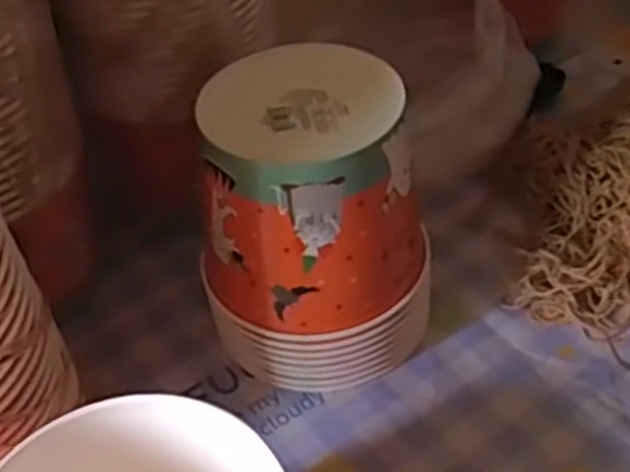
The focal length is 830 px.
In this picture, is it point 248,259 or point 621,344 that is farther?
point 621,344

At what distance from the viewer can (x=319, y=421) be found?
1.902ft

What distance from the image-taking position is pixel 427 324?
24.67 inches

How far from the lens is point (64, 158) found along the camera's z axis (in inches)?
21.46

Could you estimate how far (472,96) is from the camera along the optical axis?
2.215 feet

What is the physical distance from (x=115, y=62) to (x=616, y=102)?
0.433 m

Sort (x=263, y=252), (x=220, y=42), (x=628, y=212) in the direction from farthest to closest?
(x=628, y=212) > (x=220, y=42) > (x=263, y=252)

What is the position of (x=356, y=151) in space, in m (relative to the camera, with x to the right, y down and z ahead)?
(0.024, -0.049, 0.487)

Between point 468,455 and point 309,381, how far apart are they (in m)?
0.120

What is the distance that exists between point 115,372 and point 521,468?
0.977 ft

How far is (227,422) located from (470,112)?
36.6cm

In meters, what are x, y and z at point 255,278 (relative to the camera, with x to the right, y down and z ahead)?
(-0.039, 0.028, 0.536)

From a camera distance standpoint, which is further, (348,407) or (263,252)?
(348,407)

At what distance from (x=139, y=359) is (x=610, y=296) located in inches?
13.98

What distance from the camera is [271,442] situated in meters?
0.571

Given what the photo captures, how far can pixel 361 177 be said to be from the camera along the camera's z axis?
493 mm

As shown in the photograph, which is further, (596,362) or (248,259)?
(596,362)

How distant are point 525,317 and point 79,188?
0.350 metres

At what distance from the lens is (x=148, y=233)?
68.0 cm

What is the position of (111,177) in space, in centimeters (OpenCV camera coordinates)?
(-16.3, -4.7, 65.8)

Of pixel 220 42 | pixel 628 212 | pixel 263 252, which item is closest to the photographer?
pixel 263 252

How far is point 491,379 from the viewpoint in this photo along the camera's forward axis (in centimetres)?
59.2

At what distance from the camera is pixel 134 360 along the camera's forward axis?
62.8 centimetres
